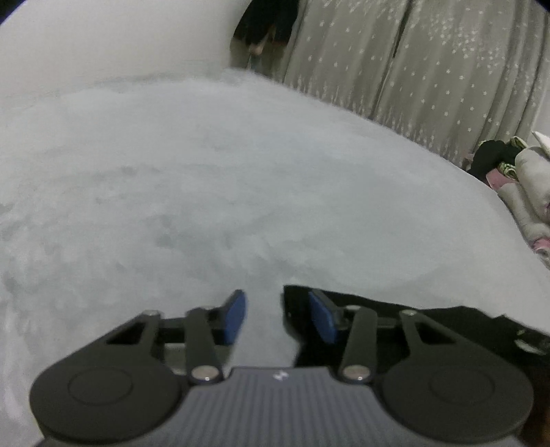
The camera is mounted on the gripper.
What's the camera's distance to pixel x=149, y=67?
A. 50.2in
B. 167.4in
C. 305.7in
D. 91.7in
A
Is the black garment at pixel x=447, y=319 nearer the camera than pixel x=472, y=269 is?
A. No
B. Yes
B
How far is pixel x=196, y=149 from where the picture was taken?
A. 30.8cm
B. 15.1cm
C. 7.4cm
A
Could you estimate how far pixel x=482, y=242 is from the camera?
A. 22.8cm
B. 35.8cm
B
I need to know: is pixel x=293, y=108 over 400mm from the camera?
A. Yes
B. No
A
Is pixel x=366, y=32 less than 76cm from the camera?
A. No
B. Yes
A
